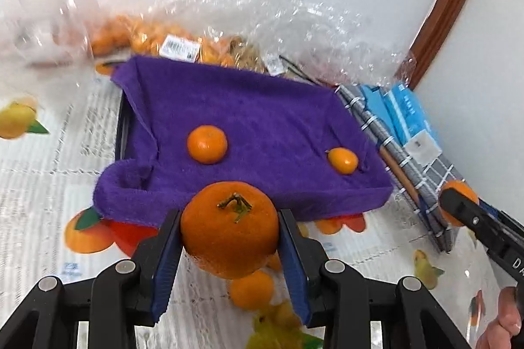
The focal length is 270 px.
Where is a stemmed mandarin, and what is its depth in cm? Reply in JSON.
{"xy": [229, 237], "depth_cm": 9.6}
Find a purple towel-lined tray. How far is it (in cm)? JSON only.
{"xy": [255, 103], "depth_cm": 38.0}
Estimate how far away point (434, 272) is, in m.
0.26
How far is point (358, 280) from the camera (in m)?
0.06
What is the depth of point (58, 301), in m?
0.06
